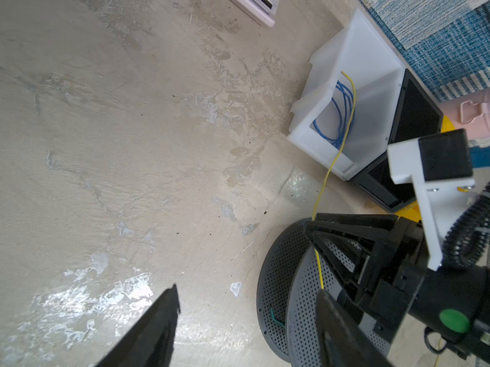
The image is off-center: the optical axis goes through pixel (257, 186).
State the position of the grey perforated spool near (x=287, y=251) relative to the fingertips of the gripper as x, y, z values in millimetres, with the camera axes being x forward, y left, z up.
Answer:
(208, -58, -43)
